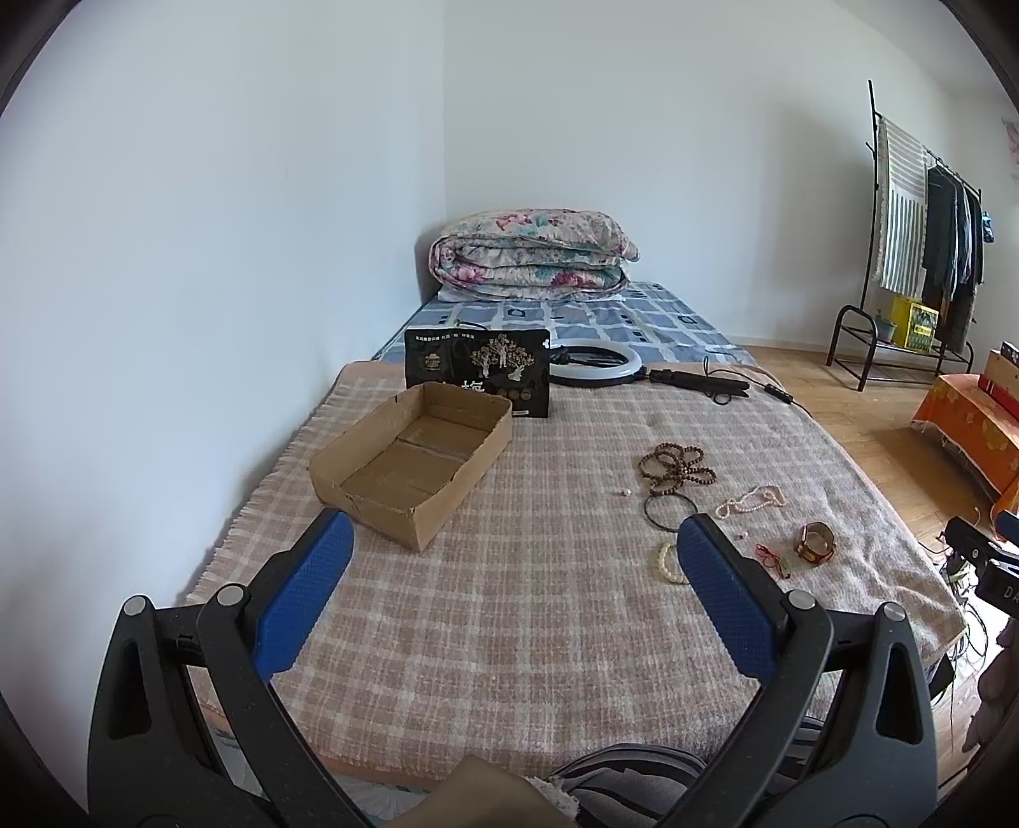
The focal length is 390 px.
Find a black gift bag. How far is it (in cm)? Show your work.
Location: (478, 371)
Opposite edges: (405, 370), (549, 373)
Size in the image = √((549 - 405)² + (373 - 370)²) = 144 px
Actual size ≈ 23.4 cm
Distance = focal length · actual size / size in the image = 390 · 23.4 / 144 = 63.4 cm
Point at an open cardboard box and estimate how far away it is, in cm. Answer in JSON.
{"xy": [413, 463], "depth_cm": 53.0}
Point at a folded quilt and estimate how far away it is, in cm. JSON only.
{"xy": [532, 254], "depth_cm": 132.3}
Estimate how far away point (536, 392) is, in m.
0.630
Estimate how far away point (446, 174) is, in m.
1.595
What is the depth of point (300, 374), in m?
0.630
